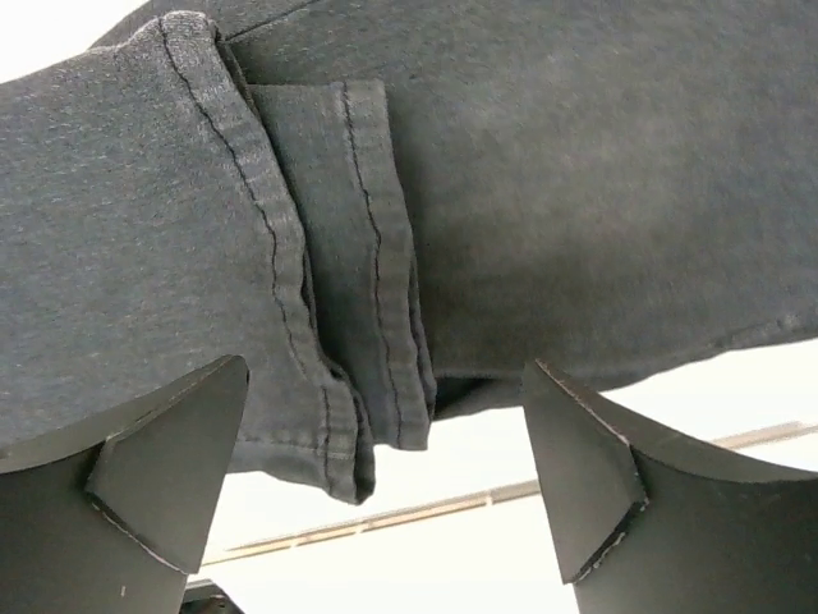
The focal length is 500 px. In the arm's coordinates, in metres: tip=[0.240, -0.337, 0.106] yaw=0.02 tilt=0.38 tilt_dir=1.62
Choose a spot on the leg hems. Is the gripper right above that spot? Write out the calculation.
Leg hems: at (339, 321)
Going straight down, the gripper lands at: (388, 286)
Error right in the picture ≈ -0.020 m
Error up in the picture ≈ -0.019 m
Picture right, in the arm's axes = (cos(yaw), sin(yaw)) = (cos(0.02), sin(0.02)) = (1.000, 0.020)
Picture up, in the arm's axes = (-sin(yaw), cos(yaw)) = (-0.020, 1.000)
Move = error right × picture right + error up × picture up = -0.020 × (1.000, 0.020) + (-0.019) × (-0.020, 1.000) = (-0.020, -0.019) m
New position = tip + move = (0.240, -0.337) + (-0.020, -0.019) = (0.220, -0.356) m
Length of the move = √((-0.020)² + (-0.019)²) = 0.028 m
Lined up (within 0.02 m)? 0.028 ≥ 0.02, so no
